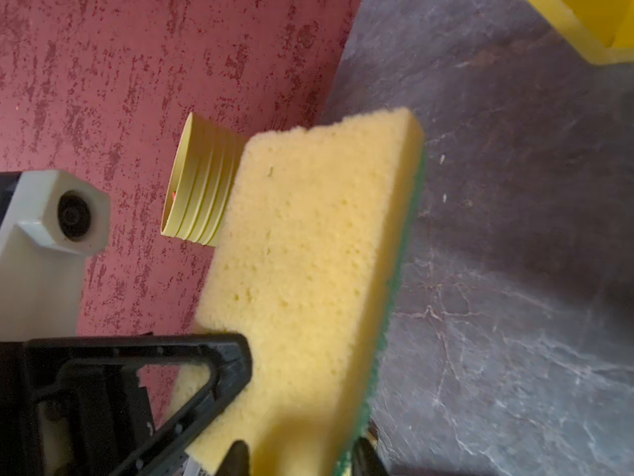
<question>Suppose a caption reads 'the yellow cup appears on the right side of the yellow sponge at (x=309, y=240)'. Is the caption correct?
[a] yes
[b] no</question>
<answer>[b] no</answer>
<question>If the yellow cup were nudged slightly to the right in the image, would the gap between it and the yellow sponge in the photo shrink?
[a] no
[b] yes</question>
<answer>[b] yes</answer>
<question>If a sensor reports each object's distance from the lens in meters, which reading would be lower, the yellow sponge or the yellow cup?
[a] the yellow cup
[b] the yellow sponge</question>
<answer>[b] the yellow sponge</answer>
<question>If a background remover erased everything farther away than the nearer of the yellow sponge and the yellow cup, would the yellow sponge be erased?
[a] yes
[b] no</question>
<answer>[b] no</answer>
